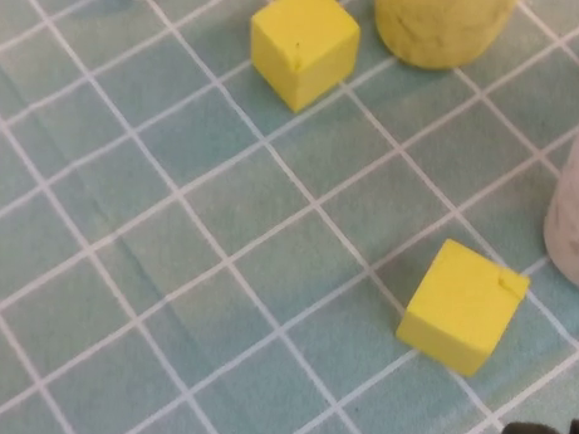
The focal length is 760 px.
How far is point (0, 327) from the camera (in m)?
0.334
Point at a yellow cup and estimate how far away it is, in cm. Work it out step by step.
Pixel: (437, 22)
Opposite edges: (377, 22), (505, 22)
Size in pixels = 505 - 377 = 128 px
Physical size ≈ 5.7 cm
Distance = focal length × physical size / size in pixels = 760 × 5.7 / 128 = 33.8 cm
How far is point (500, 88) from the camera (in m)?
0.363
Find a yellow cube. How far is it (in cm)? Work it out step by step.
Pixel: (307, 37)
Opposite edges: (261, 73), (346, 12)
Size in pixels = √((346 - 261)² + (73 - 12)²) = 105 px
Physical size ≈ 4.7 cm
Distance = focal length × physical size / size in pixels = 760 × 4.7 / 105 = 34.0 cm
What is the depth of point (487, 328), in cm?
28.6
